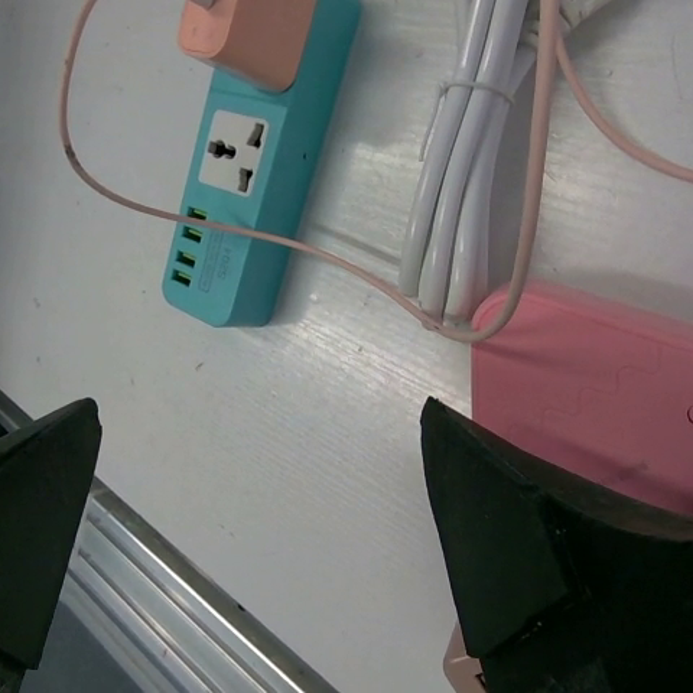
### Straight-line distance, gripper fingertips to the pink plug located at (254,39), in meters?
Approximately 0.142 m.

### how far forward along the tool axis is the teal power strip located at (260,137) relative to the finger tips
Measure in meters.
Approximately 0.149 m.

